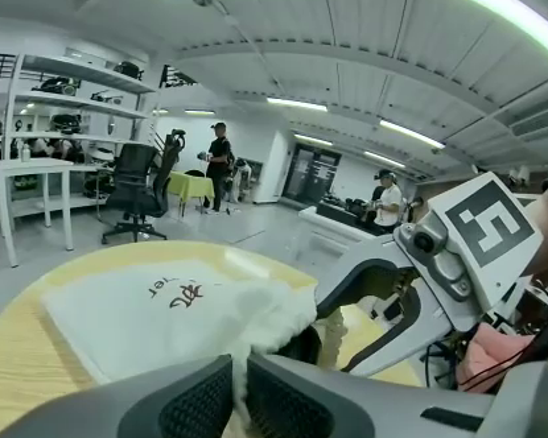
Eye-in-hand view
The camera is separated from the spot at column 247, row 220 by 402 cm.
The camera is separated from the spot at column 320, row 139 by 623 cm.
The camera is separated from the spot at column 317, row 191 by 640 cm.
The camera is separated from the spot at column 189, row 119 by 560 cm.
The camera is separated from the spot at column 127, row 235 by 176 cm.
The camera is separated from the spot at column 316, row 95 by 429 cm.
